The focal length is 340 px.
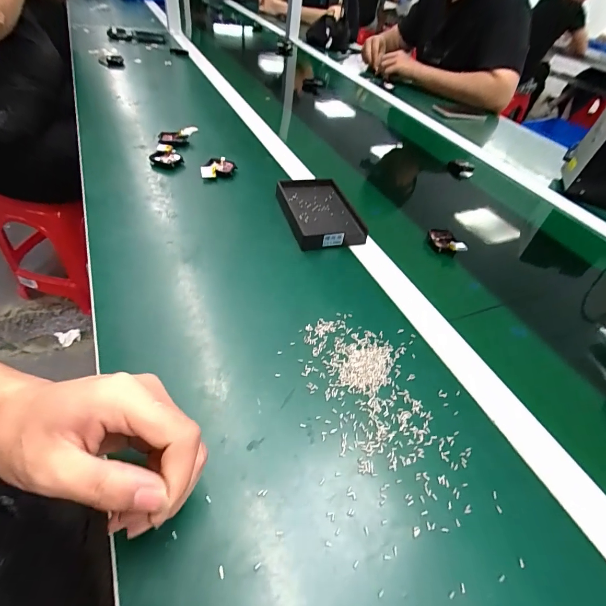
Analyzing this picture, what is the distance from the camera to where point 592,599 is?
21.7cm

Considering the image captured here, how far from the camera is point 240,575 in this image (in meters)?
0.208

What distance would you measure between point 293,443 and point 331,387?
0.060 meters

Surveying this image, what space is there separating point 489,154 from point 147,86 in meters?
1.024

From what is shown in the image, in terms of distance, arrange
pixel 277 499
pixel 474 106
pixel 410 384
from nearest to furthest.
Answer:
pixel 277 499 → pixel 410 384 → pixel 474 106

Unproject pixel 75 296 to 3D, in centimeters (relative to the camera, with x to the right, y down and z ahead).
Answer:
(-74.5, -2.1, 111.9)

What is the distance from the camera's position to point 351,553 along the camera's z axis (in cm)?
22.2

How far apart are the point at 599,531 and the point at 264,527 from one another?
0.794 ft

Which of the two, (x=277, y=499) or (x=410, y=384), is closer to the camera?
(x=277, y=499)

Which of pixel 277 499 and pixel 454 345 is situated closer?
pixel 277 499

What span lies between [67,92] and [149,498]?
3.170 feet

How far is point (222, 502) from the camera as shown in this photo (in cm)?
23.3

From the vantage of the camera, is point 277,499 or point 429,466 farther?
point 429,466

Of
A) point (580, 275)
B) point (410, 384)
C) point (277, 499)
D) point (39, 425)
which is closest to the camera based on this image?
point (39, 425)

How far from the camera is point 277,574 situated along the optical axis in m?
0.210

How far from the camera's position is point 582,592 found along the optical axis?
0.722 ft

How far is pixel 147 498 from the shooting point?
15.8 cm

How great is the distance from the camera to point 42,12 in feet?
2.718

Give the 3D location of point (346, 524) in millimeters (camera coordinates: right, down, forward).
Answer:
(30, 151, 232)

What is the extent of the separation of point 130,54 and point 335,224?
0.954 metres

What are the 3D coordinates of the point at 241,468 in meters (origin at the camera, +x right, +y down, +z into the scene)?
(-0.045, 0.122, 0.251)

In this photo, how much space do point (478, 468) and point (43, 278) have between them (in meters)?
1.301

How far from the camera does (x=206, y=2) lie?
5.740 feet
